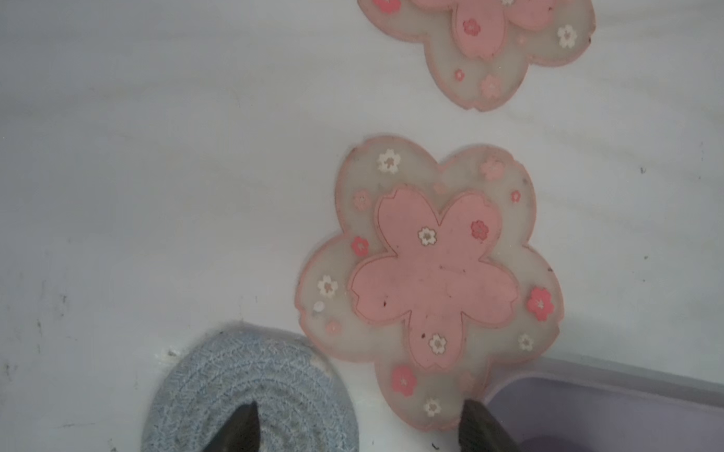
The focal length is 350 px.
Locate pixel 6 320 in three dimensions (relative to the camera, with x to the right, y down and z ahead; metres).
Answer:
(-0.172, 0.043, 0.170)

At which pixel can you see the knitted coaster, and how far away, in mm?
(302, 431), 185 mm

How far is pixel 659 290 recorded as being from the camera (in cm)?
21.9

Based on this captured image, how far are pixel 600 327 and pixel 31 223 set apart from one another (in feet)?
1.037

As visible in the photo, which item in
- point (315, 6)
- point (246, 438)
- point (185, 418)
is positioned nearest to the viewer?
point (246, 438)

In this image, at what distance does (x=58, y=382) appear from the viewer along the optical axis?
0.561 ft

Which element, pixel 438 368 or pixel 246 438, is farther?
pixel 438 368

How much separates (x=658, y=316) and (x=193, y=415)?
10.83 inches

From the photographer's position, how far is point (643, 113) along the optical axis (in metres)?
0.227

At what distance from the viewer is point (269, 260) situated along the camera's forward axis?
189mm

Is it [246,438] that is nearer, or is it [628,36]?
[246,438]

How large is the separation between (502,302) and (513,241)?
0.112ft

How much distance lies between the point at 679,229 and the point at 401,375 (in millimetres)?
198

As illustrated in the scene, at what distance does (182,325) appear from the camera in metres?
0.181

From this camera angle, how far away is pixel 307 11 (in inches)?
7.93

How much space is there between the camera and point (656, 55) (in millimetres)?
231

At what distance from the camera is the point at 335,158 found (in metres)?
0.198

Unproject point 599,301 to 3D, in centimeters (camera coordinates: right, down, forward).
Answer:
(14.4, 4.3, 21.3)
